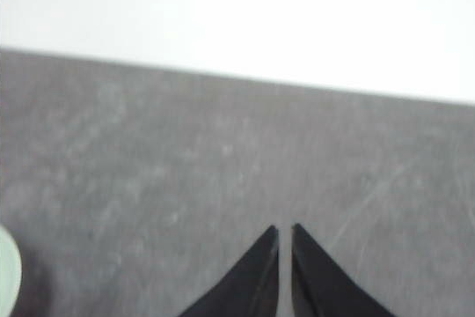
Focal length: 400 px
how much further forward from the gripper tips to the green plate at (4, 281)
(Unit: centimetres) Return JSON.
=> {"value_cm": 10.3}
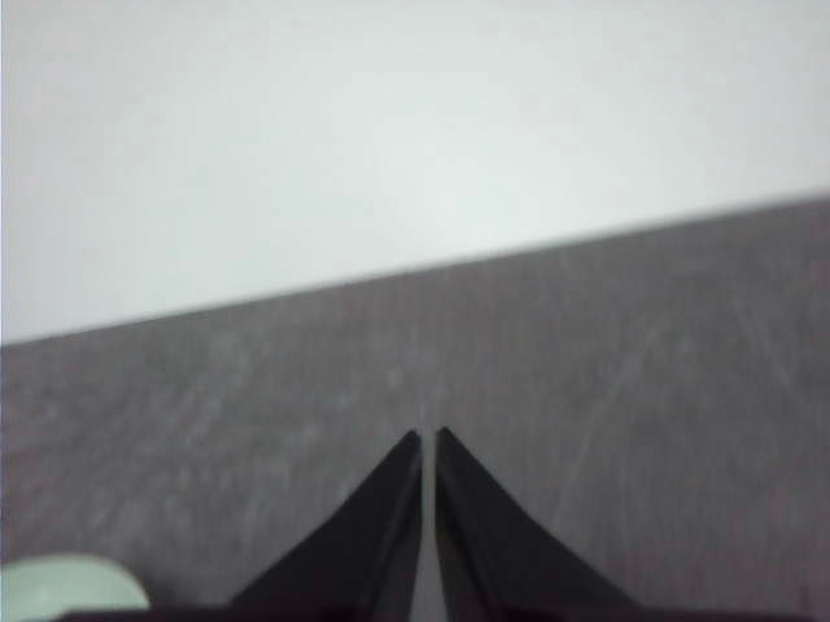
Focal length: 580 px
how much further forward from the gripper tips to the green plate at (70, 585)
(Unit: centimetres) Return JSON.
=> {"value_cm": 13.4}
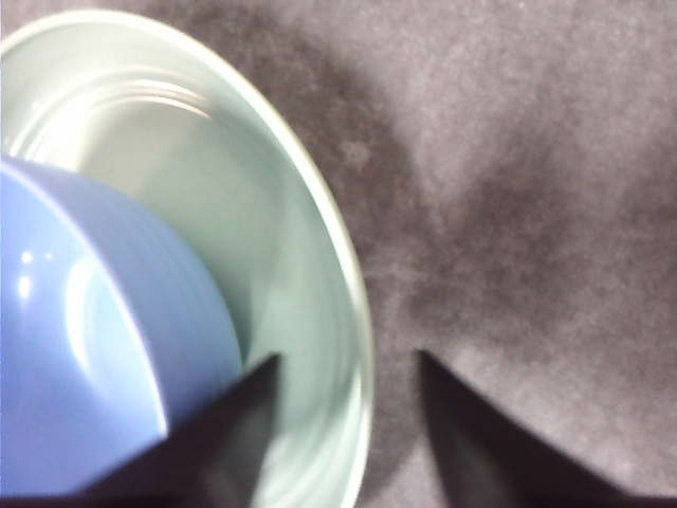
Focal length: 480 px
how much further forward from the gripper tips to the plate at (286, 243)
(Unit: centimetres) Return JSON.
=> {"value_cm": 1.9}
